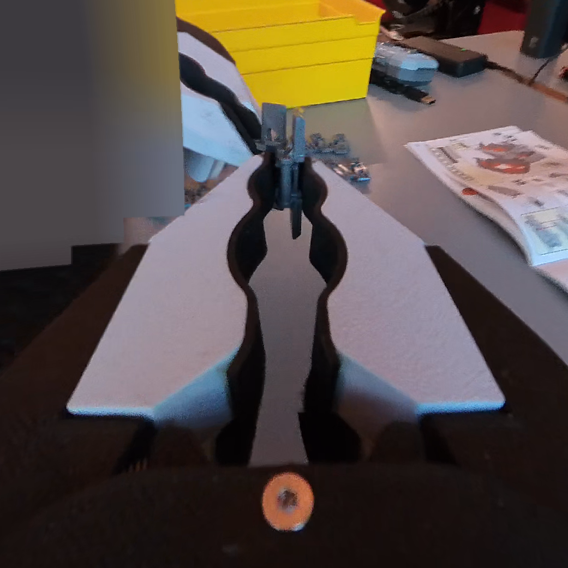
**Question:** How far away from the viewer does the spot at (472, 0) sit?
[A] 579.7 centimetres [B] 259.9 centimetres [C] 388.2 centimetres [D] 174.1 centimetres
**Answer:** [B] 259.9 centimetres

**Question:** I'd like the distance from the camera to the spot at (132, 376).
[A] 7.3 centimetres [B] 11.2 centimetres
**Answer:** [A] 7.3 centimetres

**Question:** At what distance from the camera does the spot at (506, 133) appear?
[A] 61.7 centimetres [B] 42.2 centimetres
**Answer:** [B] 42.2 centimetres

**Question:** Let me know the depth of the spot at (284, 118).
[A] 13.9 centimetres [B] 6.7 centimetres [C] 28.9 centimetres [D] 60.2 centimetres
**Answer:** [A] 13.9 centimetres

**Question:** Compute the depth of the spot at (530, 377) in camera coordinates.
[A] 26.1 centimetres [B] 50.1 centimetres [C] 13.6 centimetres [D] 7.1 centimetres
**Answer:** [D] 7.1 centimetres

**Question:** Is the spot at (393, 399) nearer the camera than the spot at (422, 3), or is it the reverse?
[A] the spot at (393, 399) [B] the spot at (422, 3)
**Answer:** [A] the spot at (393, 399)

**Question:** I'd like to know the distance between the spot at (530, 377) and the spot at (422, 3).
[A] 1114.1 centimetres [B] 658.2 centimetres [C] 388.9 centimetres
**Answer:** [C] 388.9 centimetres

